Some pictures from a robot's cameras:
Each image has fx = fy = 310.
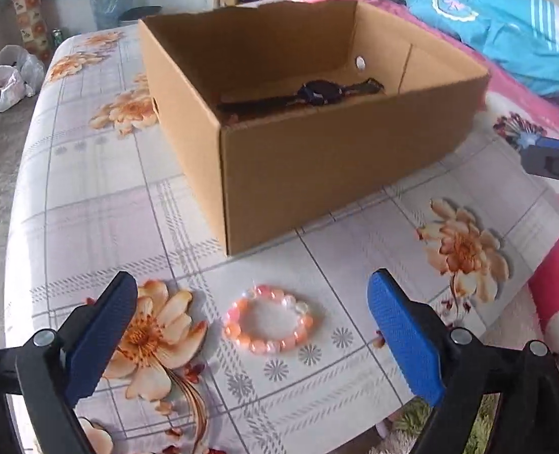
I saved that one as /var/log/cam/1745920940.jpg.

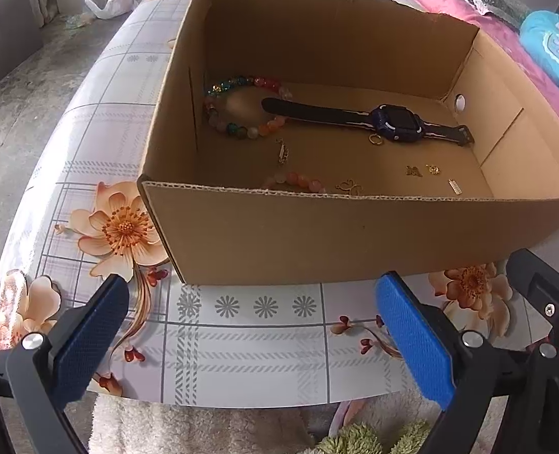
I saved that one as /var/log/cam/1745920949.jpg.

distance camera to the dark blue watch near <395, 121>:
26.9 cm.
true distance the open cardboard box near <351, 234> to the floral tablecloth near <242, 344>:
9.8 cm.
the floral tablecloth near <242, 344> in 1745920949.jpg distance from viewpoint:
18.0 cm.
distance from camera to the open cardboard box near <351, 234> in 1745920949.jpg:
13.5 cm.
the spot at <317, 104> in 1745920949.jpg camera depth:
28.5 cm.
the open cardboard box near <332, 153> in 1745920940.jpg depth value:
18.5 cm.
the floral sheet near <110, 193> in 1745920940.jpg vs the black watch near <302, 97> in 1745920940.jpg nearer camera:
The floral sheet.
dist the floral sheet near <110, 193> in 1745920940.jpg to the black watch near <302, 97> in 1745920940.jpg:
23.6 cm.
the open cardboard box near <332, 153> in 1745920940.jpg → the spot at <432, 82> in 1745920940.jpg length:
23.2 cm.
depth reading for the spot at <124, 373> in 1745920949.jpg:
15.7 cm.
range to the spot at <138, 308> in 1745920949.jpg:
17.8 cm.
